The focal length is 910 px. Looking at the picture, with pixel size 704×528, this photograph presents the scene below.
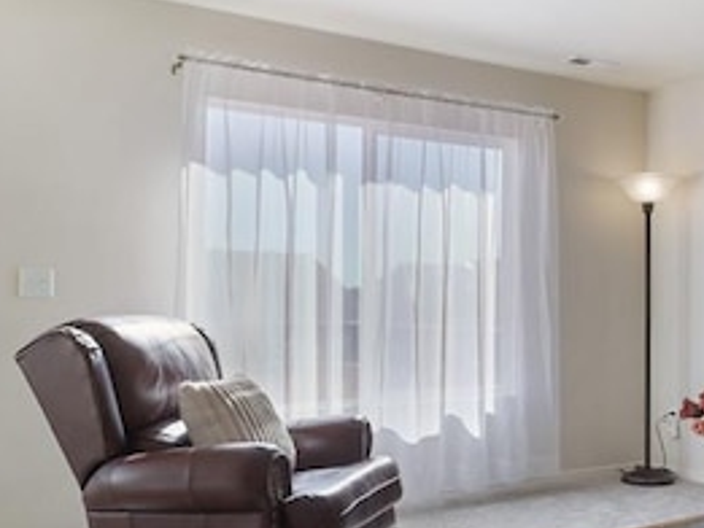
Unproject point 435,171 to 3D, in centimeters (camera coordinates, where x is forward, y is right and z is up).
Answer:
(467, 44, 47)

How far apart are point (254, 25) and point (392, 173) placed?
0.91 metres

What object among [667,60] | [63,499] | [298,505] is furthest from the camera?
[667,60]

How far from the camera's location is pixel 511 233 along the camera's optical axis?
4.86 meters

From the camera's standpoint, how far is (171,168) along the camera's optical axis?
4.17m

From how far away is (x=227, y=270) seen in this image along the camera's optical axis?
163 inches

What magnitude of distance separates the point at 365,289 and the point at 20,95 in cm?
165

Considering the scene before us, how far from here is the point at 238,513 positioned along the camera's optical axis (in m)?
2.69

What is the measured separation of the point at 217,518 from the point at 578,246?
311cm

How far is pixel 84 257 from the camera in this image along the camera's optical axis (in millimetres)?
3987

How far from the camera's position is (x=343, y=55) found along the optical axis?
15.0 feet

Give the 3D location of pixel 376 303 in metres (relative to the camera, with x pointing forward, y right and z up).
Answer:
(4.44, 0.13, -0.20)

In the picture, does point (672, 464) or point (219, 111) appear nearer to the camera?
point (219, 111)

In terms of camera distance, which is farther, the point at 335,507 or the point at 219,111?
the point at 219,111

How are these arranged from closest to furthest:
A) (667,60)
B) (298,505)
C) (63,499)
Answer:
(298,505) → (63,499) → (667,60)

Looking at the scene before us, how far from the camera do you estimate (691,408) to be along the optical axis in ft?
7.79

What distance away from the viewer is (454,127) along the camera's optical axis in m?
4.75

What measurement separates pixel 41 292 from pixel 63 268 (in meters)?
0.13

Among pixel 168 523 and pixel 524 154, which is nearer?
pixel 168 523

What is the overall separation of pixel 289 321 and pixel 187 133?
93 centimetres

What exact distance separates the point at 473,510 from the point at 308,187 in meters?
1.78

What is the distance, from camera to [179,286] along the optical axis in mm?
4059

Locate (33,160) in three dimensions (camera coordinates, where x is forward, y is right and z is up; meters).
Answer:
(3.94, -1.25, 0.40)
